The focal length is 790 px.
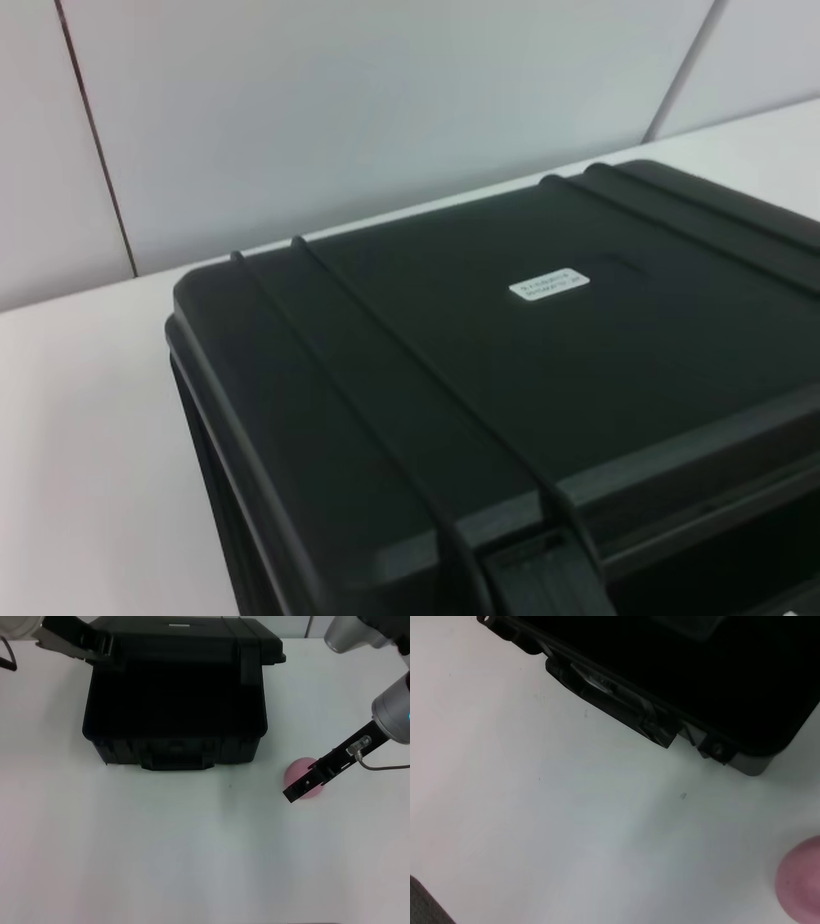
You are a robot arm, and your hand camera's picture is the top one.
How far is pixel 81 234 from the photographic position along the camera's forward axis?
1.526 ft

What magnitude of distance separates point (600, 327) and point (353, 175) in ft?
0.812

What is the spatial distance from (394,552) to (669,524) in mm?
96

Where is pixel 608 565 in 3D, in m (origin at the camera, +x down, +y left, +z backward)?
(0.081, -0.062, -0.248)

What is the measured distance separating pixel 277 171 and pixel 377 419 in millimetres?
254

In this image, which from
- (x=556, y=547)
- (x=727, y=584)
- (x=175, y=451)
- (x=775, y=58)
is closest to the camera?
(x=556, y=547)

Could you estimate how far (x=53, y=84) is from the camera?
385mm

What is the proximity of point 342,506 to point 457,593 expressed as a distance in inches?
1.71

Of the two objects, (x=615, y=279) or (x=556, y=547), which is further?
(x=615, y=279)

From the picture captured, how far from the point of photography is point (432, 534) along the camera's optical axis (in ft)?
0.779

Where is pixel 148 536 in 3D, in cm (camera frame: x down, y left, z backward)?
(11.3, 12.9, -39.2)

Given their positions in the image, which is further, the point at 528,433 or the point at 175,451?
the point at 175,451

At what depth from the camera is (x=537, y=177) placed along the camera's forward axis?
0.598 metres

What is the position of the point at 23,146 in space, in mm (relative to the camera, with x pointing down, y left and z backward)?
(-82, 196, -404)

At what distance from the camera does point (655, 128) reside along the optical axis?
24.52 inches

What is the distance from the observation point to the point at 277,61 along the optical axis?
1.408 feet

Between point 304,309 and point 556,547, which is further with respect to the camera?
point 304,309

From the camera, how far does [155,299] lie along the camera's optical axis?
1.594ft

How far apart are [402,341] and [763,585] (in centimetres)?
17.4

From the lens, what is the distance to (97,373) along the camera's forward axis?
1.473 ft

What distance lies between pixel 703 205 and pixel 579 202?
0.064m

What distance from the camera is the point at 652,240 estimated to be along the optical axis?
0.392 metres

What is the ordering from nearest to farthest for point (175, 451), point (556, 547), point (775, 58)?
point (556, 547)
point (175, 451)
point (775, 58)
